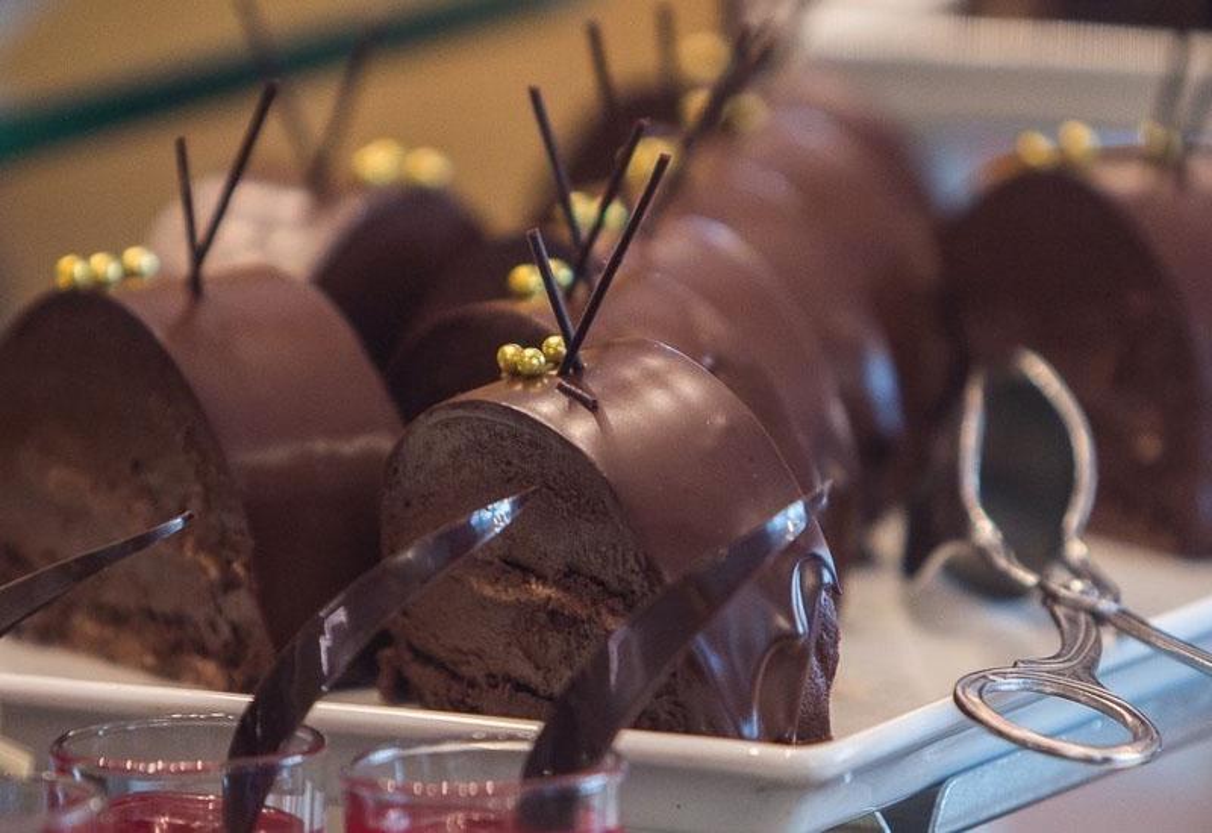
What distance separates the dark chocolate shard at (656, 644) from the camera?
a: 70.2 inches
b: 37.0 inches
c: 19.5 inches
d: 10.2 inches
c: 19.5 inches
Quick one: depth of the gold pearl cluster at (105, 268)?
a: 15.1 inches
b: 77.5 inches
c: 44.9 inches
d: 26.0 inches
d: 26.0 inches
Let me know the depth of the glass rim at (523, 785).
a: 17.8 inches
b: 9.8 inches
a: 17.8 inches
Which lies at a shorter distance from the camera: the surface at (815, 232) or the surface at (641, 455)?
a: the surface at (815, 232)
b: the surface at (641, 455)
b: the surface at (641, 455)
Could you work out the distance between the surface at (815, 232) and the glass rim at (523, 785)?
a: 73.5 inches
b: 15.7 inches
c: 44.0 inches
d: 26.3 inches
b: 15.7 inches
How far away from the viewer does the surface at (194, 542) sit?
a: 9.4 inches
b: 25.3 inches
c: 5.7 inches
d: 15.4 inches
b: 25.3 inches
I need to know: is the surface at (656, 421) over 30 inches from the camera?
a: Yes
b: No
b: No
